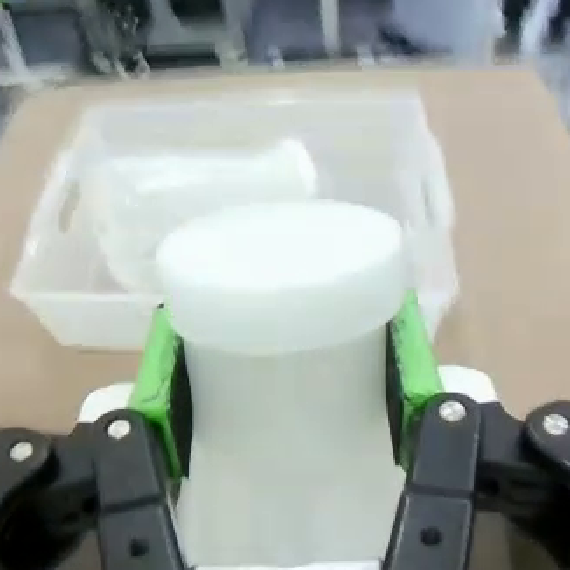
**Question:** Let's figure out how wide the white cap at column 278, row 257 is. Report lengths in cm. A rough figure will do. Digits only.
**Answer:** 5

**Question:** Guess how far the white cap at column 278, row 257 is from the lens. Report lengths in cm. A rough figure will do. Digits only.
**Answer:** 12

